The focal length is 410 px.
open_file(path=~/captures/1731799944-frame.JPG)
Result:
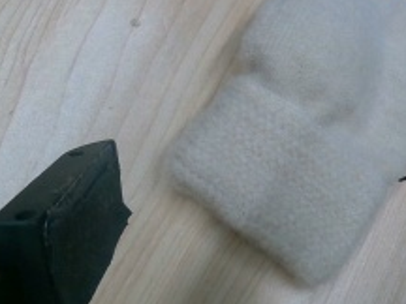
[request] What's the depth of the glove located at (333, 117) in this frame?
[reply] 16.2 cm
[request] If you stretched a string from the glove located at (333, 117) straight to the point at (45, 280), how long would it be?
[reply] 12.6 cm
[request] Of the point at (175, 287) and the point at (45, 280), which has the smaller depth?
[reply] the point at (45, 280)
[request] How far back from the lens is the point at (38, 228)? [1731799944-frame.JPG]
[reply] 7.0 cm
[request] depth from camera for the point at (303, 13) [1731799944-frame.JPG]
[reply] 16.7 cm
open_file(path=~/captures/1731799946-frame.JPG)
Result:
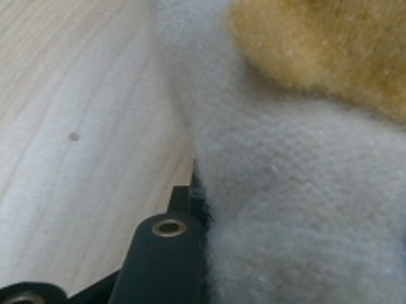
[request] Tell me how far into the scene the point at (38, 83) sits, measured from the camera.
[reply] 18.7 cm
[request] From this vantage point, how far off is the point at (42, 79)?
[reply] 18.8 cm
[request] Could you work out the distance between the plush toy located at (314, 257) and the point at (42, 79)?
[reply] 16.2 cm
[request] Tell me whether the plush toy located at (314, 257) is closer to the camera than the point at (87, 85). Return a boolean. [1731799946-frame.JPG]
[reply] true
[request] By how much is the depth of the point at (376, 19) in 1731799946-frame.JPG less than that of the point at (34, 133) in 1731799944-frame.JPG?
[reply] 10.1 cm
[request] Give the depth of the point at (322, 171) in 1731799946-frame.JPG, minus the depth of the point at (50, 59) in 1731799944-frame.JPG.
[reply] -10.9 cm
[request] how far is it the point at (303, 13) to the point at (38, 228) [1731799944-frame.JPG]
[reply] 13.8 cm
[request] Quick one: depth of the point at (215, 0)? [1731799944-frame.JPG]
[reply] 19.0 cm
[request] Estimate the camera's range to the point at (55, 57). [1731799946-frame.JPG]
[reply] 19.4 cm
